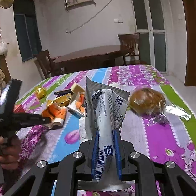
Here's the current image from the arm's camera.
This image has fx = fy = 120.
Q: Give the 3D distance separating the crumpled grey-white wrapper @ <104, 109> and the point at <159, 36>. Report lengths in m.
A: approximately 2.677 m
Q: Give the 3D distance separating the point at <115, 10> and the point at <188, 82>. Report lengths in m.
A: approximately 2.022 m
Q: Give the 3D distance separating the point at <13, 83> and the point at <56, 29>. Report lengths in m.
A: approximately 2.631 m
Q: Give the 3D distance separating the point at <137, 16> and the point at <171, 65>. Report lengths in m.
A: approximately 1.318 m
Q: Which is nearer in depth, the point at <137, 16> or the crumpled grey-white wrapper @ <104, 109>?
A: the crumpled grey-white wrapper @ <104, 109>
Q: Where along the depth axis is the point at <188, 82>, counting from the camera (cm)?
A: approximately 173.7 cm
